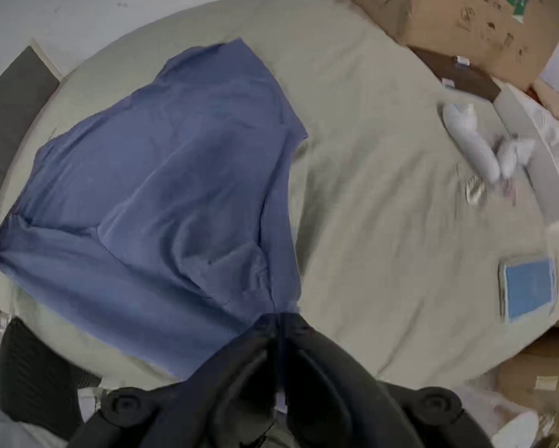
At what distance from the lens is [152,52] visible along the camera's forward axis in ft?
1.29

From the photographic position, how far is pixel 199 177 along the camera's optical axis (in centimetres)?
21.7

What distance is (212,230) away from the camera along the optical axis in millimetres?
200

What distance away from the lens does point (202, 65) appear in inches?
11.48

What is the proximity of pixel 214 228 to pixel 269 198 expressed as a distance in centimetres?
6.0

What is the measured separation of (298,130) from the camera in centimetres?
23.8

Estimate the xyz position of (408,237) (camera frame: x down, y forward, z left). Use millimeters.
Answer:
(13, 189, -126)

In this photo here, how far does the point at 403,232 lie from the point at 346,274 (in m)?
0.07

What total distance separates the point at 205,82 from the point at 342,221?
0.915ft

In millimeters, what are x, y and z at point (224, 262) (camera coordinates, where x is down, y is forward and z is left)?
(33, 186, 49)

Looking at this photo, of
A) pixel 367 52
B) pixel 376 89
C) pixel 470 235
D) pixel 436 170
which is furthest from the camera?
pixel 367 52

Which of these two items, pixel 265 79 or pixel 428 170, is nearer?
pixel 428 170

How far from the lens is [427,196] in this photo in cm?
20.2

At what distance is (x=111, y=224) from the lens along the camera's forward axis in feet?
0.66

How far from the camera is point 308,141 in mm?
233

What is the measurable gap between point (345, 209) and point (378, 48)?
37.2 cm

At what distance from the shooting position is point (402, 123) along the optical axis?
237 millimetres

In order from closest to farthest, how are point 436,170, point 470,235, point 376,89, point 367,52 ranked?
point 470,235, point 436,170, point 376,89, point 367,52

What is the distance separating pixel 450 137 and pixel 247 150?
10.95 inches

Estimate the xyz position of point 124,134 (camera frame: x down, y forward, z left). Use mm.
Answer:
(-132, 249, 226)

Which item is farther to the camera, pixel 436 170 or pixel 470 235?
pixel 436 170

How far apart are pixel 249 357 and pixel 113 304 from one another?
0.20 m

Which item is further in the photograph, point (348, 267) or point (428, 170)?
point (428, 170)
